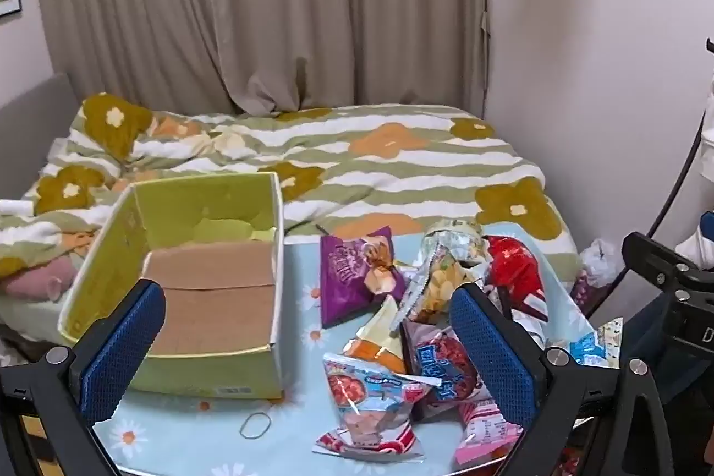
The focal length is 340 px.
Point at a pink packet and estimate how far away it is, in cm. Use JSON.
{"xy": [486, 429], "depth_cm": 22.2}
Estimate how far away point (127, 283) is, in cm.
43.8
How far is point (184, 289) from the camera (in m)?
0.471
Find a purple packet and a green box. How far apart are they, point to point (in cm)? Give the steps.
Purple packet: at (358, 273), depth ≈ 40.8 cm
Green box: at (199, 208), depth ≈ 53.5 cm
Gap in the image plane ≈ 25.3 cm
Depth gap = 53.5 - 40.8 = 12.7 cm
Straight-line distance = √(gap in the image plane² + depth gap²) = √(25.3² + 12.7²) = 28.3 cm
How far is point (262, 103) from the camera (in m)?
1.449
